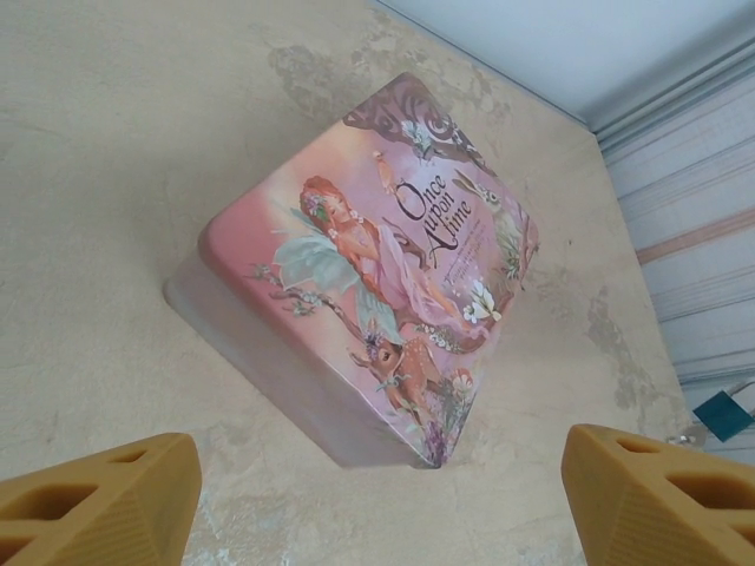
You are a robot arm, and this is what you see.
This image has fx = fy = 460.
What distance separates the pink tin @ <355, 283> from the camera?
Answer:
254 millimetres
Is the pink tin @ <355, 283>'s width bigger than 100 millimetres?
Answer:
yes
